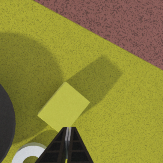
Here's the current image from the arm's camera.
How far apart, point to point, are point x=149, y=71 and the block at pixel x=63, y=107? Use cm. Approx. 19.3 centimeters.
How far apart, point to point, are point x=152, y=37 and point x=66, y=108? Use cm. Approx. 104.1 centimeters.
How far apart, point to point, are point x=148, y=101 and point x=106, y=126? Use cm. Approx. 9.9 centimeters.
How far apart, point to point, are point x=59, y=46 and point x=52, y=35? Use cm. Approx. 2.4 centimeters.
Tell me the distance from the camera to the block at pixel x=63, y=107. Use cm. Approx. 29.7 centimeters.
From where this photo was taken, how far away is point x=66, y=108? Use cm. Approx. 29.8 centimeters.
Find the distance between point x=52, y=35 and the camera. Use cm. Approx. 34.2 centimeters.
